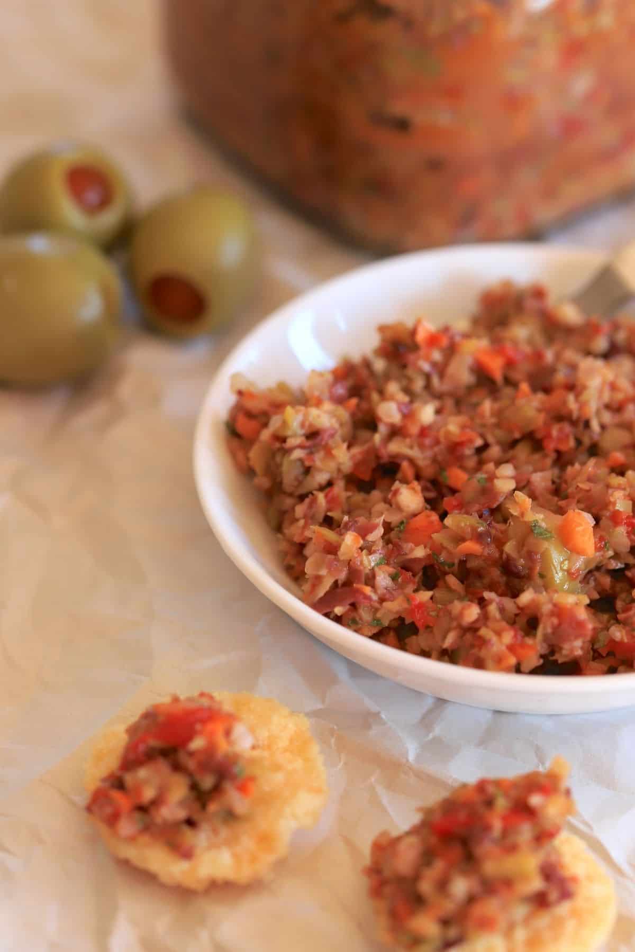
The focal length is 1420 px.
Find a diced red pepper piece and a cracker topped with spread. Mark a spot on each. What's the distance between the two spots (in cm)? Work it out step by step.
Diced red pepper piece: pixel (168, 729), depth ≈ 19.6 cm
Cracker topped with spread: pixel (207, 787), depth ≈ 19.2 cm
Difference across the image ≈ 0.9 cm
Depth difference = 19.6 - 19.2 = 0.4 cm
Total distance = sqrt(difference across the image^2 + depth difference^2) = sqrt(0.9^2 + 0.4^2) = 1.0 cm
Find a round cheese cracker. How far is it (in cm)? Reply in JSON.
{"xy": [268, 809], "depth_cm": 19.6}
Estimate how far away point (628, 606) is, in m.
0.209
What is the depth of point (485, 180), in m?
0.289
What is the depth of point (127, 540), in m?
0.252
